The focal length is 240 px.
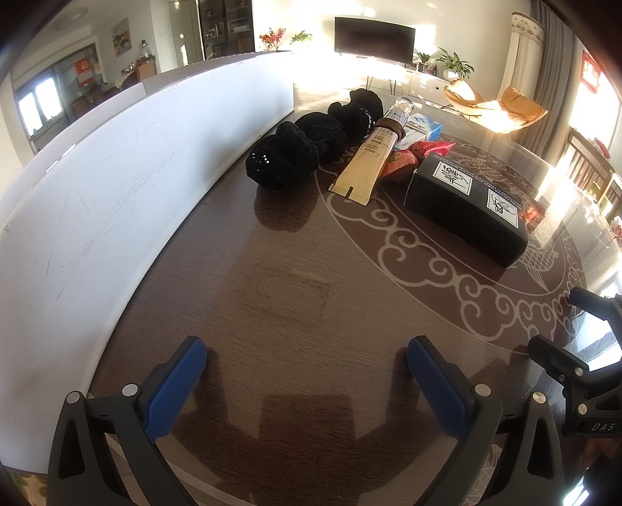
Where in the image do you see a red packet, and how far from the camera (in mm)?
[408, 155], 165 mm

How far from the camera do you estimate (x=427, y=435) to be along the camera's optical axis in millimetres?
86

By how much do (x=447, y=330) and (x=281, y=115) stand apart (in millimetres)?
312

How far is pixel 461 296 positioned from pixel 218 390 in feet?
0.50

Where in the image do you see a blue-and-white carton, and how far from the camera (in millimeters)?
(421, 130), 215 millimeters

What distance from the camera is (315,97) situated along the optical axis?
35.6 cm

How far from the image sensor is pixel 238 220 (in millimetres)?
165

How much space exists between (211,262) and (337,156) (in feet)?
0.46

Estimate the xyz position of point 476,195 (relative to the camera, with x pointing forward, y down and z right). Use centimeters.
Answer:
(13.4, -5.6, 12.5)

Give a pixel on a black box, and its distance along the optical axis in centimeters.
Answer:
[465,204], 13.2 centimeters

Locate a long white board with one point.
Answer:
(116, 194)

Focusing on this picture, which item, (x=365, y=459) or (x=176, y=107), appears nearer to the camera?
(x=365, y=459)

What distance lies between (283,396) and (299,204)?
13.1 centimetres

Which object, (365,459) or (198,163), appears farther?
(198,163)

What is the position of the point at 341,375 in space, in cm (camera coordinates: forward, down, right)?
(10.6, 5.0, 1.8)

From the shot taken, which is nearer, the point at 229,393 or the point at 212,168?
the point at 229,393

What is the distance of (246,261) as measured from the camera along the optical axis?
0.14 meters

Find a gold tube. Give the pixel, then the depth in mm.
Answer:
[369,159], 174 mm

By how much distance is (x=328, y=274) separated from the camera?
13.8cm

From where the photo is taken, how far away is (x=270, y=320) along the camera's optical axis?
0.404 feet

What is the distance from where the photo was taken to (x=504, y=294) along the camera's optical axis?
0.13 m

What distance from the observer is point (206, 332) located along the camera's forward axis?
119 mm
